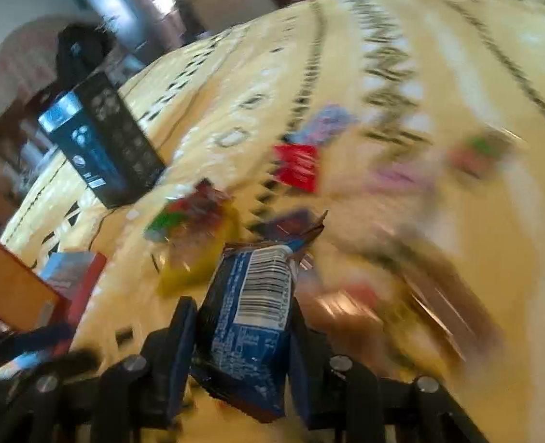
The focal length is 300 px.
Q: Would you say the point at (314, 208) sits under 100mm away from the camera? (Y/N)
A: N
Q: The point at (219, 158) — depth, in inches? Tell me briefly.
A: From the viewpoint of this photo, the point at (219, 158) is 15in away.
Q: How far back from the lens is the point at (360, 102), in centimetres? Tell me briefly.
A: Along the camera's viewing axis, the point at (360, 102) is 34cm out.
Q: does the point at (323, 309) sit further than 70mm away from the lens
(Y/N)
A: Y
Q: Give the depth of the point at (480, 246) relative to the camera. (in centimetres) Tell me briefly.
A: In camera coordinates, the point at (480, 246) has a depth of 17cm.
